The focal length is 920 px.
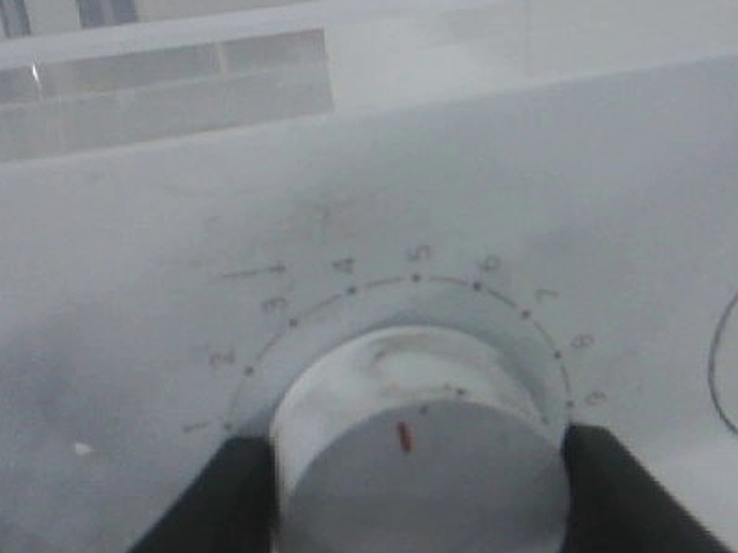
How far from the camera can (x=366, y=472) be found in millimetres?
103

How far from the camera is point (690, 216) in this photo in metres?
0.120

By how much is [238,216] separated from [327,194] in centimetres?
1.1

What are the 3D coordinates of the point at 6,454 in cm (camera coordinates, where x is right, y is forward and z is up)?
(-4.4, 11.5, -2.2)

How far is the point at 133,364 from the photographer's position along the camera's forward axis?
0.114 metres

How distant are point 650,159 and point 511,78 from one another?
0.83 inches

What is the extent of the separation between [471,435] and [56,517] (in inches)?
2.17

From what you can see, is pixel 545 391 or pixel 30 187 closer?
pixel 30 187

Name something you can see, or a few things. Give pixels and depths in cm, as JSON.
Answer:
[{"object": "numbered dial", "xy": [423, 528], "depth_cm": 10.7}]

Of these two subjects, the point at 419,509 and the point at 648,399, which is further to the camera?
the point at 648,399

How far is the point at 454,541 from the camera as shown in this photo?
0.354 ft

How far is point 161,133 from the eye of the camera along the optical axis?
4.16 inches

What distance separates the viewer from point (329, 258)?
0.364 ft

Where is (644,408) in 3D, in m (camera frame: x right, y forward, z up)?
(0.039, 0.131, -0.019)

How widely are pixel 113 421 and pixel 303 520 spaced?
2.8 centimetres

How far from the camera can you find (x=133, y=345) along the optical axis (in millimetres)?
113

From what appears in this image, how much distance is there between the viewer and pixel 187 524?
0.092 metres
